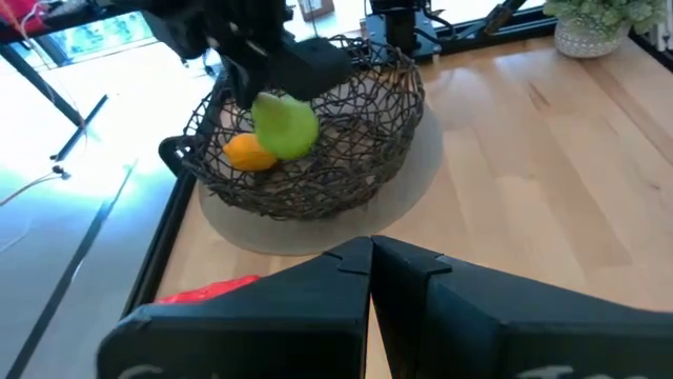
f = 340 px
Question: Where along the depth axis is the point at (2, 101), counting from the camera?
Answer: 2.29 m.

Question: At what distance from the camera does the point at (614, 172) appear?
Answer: 0.40 m.

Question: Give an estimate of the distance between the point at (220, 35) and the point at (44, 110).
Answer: 2.98 m.

